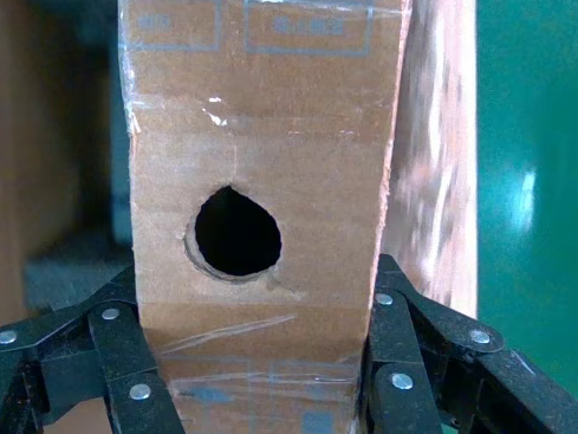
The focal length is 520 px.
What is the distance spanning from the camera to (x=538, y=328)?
0.507m

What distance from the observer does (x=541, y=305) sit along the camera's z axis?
50.2 centimetres

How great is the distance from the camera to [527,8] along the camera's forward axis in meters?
0.442

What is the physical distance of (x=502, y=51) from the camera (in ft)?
1.468

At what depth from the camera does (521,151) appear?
1.534 feet

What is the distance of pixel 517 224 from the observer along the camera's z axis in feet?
1.581

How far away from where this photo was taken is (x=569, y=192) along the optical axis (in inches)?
18.89

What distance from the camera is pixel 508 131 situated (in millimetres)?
463

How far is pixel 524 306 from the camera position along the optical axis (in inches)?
19.70
